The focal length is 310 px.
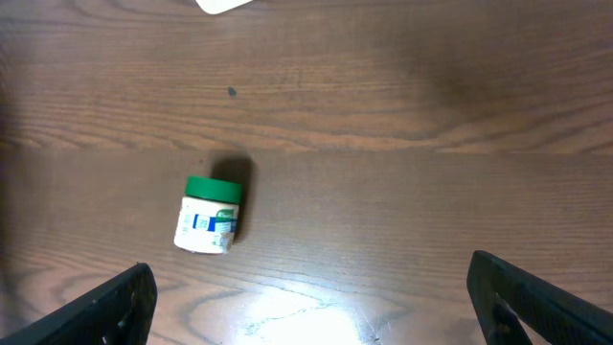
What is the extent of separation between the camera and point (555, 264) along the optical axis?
320 mm

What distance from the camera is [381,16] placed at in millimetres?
397

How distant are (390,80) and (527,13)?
171 mm

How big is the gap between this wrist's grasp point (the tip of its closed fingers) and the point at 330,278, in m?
0.290

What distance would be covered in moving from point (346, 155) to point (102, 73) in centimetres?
40.6

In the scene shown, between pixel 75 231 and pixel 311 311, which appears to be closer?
pixel 311 311

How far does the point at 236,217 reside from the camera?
370 millimetres

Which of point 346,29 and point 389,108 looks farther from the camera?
point 346,29

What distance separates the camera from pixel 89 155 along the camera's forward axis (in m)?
0.469

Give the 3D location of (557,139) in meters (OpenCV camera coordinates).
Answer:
(0.276, -0.034, 0.334)

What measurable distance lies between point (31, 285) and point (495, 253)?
2.083ft

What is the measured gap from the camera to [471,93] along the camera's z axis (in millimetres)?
360

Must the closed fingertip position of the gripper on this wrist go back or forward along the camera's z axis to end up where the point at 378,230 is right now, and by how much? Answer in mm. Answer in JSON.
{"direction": "forward", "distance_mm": 268}

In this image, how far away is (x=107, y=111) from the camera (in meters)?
0.472

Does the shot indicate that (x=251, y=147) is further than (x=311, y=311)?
Yes

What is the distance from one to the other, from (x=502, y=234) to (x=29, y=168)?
67.6cm

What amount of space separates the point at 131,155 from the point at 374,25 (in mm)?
383

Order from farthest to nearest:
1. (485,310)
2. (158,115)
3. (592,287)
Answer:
(158,115) > (592,287) > (485,310)

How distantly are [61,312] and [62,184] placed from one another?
51.6 cm

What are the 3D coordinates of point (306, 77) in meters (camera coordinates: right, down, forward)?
(0.004, -0.123, 0.408)

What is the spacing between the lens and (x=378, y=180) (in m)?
0.370

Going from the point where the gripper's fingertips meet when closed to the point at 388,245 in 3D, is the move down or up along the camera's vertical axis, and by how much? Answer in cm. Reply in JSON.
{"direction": "down", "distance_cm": 5.1}

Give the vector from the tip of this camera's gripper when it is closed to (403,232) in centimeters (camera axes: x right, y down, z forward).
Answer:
(11.5, 3.6, 26.2)

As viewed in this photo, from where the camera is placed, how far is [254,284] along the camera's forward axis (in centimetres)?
38.8

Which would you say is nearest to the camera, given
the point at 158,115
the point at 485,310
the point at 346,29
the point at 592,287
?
the point at 485,310

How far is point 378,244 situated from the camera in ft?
1.184

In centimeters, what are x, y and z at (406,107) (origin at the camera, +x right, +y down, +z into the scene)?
(12.4, -7.6, 37.5)
